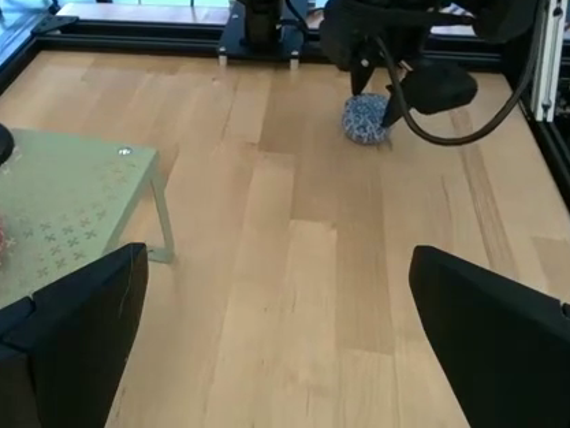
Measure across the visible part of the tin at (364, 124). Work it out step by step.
True span ≈ 5.9 cm
Endpoints: (364, 144), (366, 95)
Span in the image = sqrt((366 - 364)^2 + (144 - 95)^2) = 49 px
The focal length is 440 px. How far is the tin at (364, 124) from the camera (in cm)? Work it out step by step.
Depth = focal length * true span / span in the image = 440 * 5.9 / 49 = 53.0 cm
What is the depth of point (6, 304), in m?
0.249
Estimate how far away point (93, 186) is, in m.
0.311
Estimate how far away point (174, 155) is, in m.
0.538
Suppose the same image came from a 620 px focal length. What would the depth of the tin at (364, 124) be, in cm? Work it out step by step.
Depth = focal length * true span / span in the image = 620 * 5.9 / 49 = 74.7 cm
